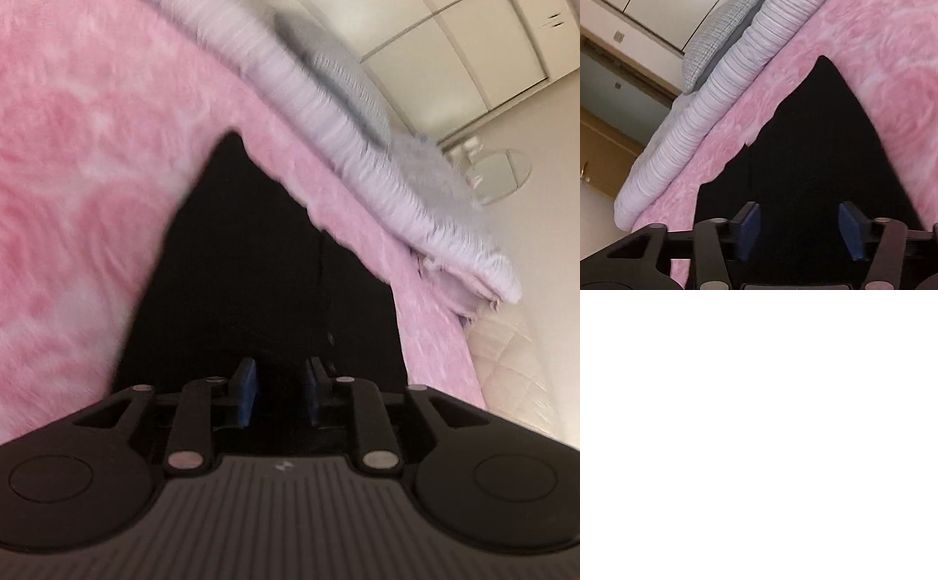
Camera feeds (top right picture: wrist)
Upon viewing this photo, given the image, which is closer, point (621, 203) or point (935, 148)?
point (935, 148)

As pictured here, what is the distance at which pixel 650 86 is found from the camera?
3573 millimetres

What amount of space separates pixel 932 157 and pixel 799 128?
0.777ft

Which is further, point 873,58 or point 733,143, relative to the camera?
point 733,143

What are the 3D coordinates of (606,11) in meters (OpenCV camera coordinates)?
(-1.324, -1.089, 1.911)

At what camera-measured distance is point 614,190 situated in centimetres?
211.0

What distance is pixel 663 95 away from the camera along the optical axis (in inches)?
143.63

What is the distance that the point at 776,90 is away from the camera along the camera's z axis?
0.621 metres

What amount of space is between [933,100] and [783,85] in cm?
39.6

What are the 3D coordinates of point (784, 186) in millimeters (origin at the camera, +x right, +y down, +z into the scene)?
(34, 57, 379)

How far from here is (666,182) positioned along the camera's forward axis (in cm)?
101.7

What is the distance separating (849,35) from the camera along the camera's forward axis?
46.5 cm

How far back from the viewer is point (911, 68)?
28.9 centimetres

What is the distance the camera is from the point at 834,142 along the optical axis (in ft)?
1.102

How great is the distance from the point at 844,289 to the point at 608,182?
2463mm

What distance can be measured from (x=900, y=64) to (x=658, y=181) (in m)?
0.928

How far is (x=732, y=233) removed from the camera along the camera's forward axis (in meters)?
0.096

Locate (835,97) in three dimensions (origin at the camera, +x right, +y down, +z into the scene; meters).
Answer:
(0.108, -0.068, 0.384)

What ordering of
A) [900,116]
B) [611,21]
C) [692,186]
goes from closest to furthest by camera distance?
[900,116] → [692,186] → [611,21]

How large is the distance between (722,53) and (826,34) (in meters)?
0.374

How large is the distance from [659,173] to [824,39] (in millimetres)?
741

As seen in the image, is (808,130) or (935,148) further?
(808,130)

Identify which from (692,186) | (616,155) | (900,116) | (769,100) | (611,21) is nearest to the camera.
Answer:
(900,116)
